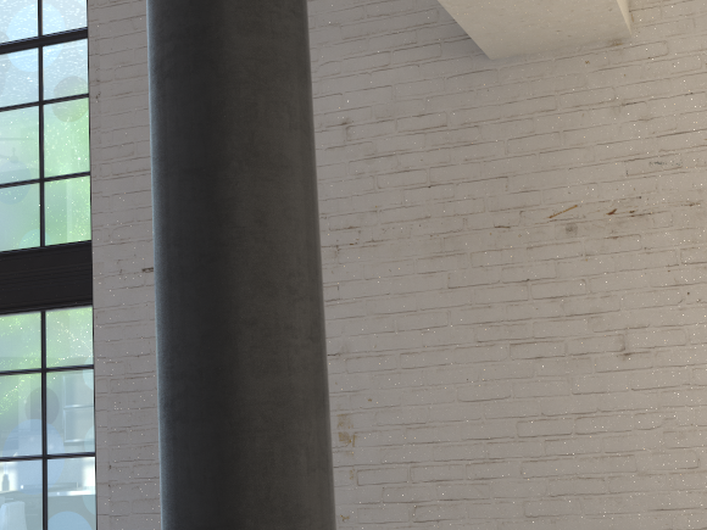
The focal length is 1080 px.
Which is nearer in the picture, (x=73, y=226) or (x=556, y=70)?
(x=556, y=70)

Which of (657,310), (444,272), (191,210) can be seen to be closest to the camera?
(191,210)

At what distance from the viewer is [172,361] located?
328 cm

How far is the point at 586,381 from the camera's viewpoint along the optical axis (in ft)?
13.8

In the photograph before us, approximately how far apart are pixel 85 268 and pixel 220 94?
234cm

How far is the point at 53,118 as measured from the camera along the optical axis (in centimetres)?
564

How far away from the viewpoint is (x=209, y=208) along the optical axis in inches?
129

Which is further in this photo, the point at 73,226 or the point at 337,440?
the point at 73,226

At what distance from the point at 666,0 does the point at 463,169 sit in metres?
1.07

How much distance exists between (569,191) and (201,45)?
1.70 metres

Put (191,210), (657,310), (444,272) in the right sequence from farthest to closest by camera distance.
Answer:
1. (444,272)
2. (657,310)
3. (191,210)

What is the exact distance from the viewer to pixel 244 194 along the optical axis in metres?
3.27

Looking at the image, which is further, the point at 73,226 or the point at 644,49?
the point at 73,226

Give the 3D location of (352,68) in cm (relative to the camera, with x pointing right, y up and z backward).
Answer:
(0, 86, -470)

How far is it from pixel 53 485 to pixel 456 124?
8.76 ft

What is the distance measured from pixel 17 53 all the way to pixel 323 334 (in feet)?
10.4

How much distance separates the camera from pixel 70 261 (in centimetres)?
544

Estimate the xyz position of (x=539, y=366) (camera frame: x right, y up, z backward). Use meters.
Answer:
(0.74, -0.40, -4.29)

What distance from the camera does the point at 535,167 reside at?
436 centimetres

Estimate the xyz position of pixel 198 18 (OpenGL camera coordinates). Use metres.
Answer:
(-0.48, 0.76, -3.34)

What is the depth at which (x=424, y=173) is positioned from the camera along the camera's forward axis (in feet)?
14.9

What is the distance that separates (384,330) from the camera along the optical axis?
4.54m

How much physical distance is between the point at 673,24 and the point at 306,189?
5.87ft
